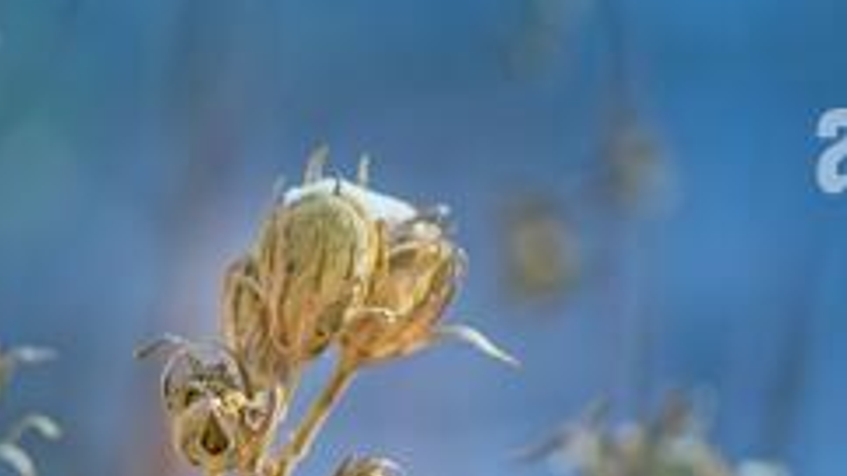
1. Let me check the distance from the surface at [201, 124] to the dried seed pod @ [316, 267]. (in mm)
~271 millimetres
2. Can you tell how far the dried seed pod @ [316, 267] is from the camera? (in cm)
The camera is 52.6 centimetres from the dried seed pod @ [316, 267].
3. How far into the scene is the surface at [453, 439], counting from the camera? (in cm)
About 75.7 centimetres.
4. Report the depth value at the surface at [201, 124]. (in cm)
About 79.3 centimetres from the camera.
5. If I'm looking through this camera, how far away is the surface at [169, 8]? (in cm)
Approximately 80.8 centimetres.
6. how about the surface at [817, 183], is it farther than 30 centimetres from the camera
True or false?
True.
